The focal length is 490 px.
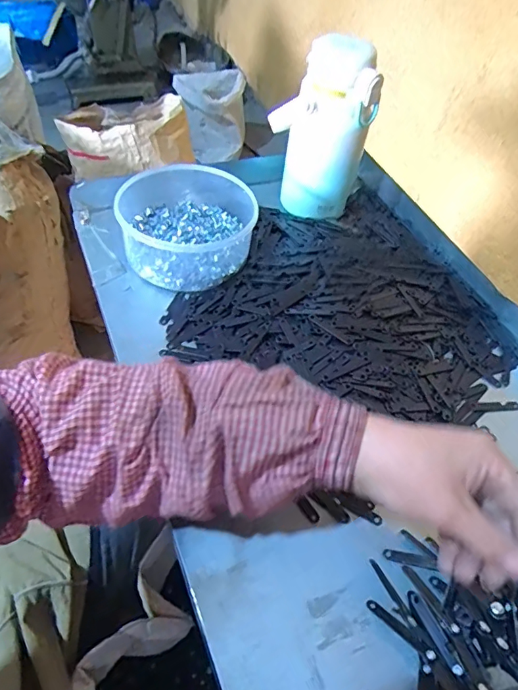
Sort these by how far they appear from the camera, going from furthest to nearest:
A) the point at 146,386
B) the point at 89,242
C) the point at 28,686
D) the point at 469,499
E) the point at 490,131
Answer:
the point at 490,131 → the point at 89,242 → the point at 28,686 → the point at 146,386 → the point at 469,499

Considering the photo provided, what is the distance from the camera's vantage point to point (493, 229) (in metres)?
1.441

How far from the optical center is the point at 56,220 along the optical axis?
117.8 cm

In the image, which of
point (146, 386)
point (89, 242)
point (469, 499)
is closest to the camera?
point (469, 499)

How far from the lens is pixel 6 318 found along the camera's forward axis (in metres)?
1.192

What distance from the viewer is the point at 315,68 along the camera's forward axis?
0.533 meters

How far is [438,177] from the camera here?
1.578 m

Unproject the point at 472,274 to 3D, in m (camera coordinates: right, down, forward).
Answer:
(0.250, -0.083, 0.572)

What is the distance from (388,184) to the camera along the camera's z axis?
26.18 inches

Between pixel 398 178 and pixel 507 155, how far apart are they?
423 millimetres

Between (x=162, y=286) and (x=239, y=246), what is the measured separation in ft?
0.310

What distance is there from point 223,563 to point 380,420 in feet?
0.514

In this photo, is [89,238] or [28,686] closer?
[28,686]

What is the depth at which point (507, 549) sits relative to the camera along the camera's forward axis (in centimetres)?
28.2

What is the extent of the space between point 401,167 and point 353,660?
5.458ft

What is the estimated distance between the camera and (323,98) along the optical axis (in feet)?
1.722

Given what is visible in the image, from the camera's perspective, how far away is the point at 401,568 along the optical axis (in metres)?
0.360

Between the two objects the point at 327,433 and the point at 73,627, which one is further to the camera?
the point at 73,627

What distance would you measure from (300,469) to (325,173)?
404 mm

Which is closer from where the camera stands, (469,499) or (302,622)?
(469,499)

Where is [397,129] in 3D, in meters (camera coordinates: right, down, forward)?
(0.473, -0.738, 1.668)

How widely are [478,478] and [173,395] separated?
19.2 cm

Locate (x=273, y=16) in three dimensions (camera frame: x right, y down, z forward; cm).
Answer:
(6.8, -151.9, 225.3)
